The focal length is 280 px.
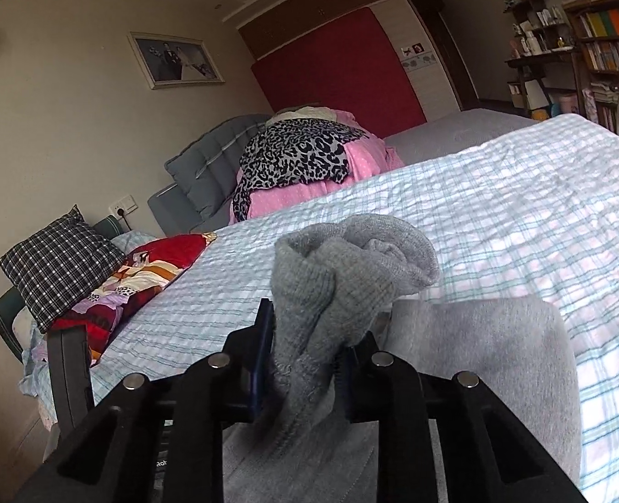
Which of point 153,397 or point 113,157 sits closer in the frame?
point 153,397

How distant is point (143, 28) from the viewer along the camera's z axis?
147.6 cm

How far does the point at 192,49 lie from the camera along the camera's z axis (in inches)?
82.00

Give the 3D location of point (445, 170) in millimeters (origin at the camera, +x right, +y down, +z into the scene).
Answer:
(331, -190, 607)

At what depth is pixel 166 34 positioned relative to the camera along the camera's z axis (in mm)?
1735

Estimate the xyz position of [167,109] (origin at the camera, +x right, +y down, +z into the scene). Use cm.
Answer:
(-105.3, -104.4, 170.9)

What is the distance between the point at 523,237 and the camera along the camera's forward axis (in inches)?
12.25

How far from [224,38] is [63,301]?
3.530 m

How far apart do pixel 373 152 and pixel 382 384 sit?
1344 mm

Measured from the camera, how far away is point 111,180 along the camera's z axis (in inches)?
48.21

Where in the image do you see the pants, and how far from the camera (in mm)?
(484, 372), 176 mm

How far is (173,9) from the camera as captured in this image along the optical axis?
6.010 feet

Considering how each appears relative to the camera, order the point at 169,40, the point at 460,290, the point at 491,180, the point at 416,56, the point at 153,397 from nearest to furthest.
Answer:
the point at 153,397 < the point at 460,290 < the point at 491,180 < the point at 169,40 < the point at 416,56

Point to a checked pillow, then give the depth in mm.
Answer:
(58, 262), 679 mm

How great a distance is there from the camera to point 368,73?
115.32 inches

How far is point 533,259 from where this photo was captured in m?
0.270

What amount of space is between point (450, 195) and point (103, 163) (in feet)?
5.253

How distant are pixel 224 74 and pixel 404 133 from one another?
2.030 metres

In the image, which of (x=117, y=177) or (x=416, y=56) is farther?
(x=416, y=56)
